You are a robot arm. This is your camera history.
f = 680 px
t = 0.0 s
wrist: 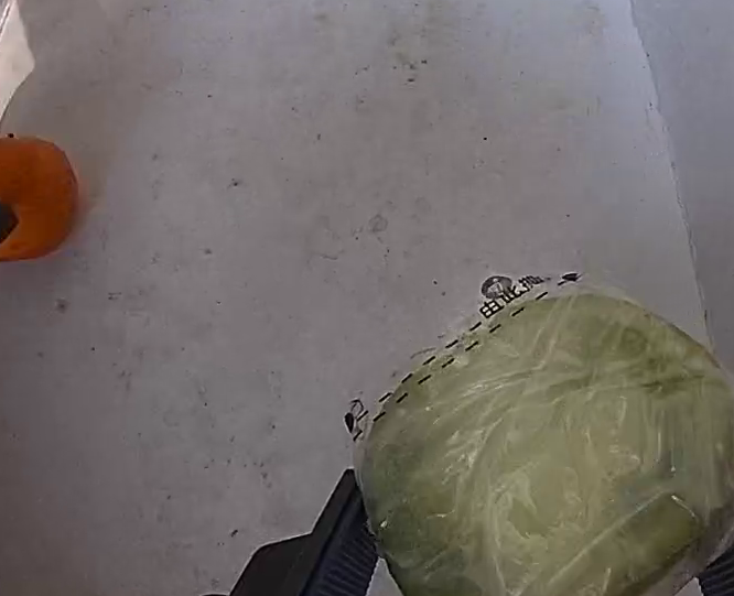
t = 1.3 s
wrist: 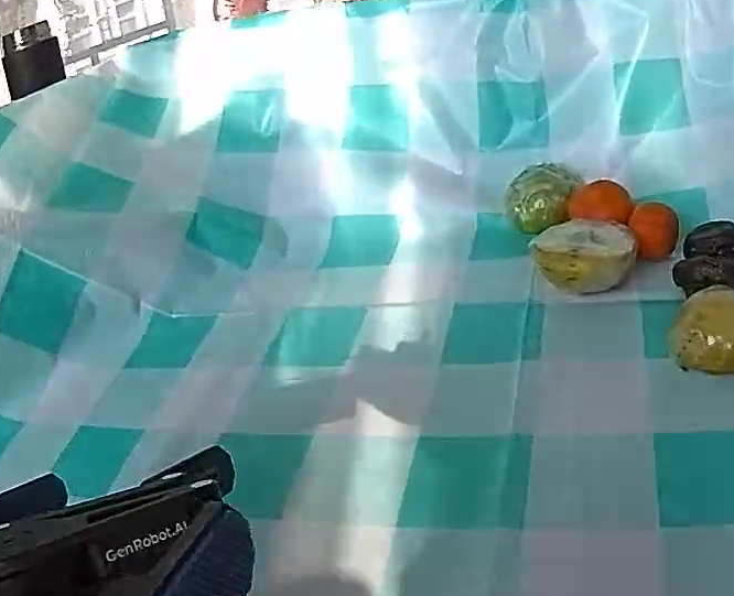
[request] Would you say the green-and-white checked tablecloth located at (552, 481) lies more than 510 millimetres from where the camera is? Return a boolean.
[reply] false
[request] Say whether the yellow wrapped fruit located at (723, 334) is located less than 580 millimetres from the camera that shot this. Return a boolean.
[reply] true
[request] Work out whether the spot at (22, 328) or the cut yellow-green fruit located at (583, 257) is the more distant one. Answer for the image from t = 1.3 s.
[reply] the spot at (22, 328)
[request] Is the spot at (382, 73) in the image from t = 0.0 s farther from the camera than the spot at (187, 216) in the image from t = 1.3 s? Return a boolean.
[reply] false
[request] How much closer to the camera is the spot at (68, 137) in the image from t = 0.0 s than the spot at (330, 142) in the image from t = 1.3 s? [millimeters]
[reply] 347 millimetres
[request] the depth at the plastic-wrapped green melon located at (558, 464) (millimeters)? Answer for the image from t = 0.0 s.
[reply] 91 millimetres
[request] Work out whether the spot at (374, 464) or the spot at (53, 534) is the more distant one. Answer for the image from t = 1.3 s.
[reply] the spot at (374, 464)
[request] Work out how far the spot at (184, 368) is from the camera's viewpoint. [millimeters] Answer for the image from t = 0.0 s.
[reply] 175 millimetres
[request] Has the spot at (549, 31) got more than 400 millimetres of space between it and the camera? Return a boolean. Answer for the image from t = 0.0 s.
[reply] false
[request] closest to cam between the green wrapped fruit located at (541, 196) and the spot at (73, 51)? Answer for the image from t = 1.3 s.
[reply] the green wrapped fruit located at (541, 196)
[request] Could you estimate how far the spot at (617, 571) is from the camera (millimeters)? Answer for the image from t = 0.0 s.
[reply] 80 millimetres
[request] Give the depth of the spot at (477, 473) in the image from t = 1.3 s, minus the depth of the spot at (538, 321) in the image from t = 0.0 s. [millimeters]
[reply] 196 millimetres
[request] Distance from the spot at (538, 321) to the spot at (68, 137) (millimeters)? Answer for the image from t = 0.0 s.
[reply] 166 millimetres
